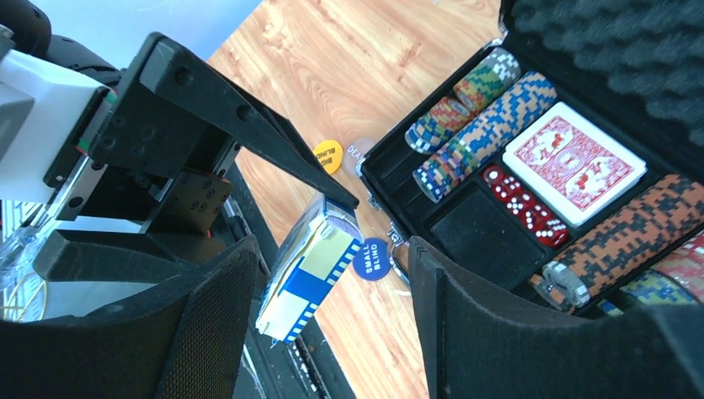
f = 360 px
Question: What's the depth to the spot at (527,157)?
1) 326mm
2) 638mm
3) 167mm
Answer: 1)

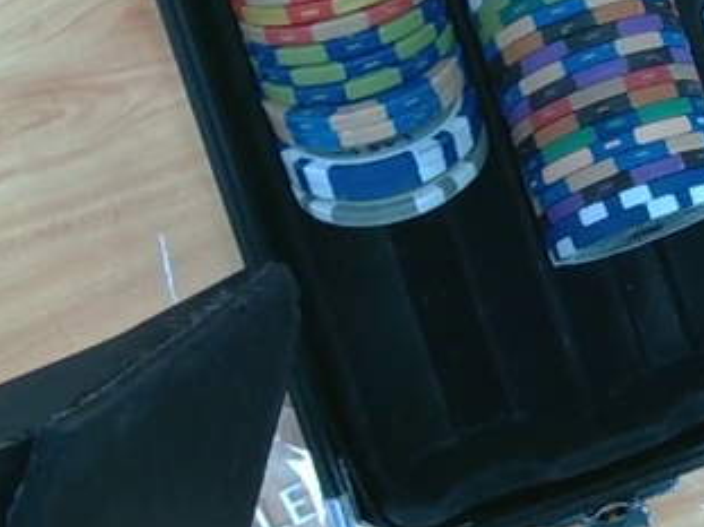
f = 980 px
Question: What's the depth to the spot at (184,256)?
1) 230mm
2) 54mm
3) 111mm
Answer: 1)

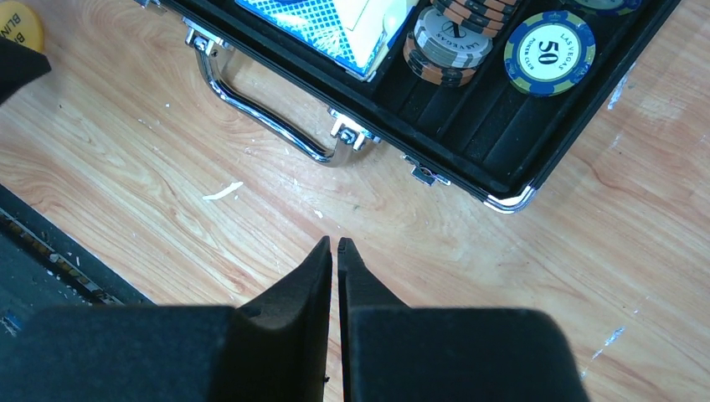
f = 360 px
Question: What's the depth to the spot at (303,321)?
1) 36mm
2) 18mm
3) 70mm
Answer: 3)

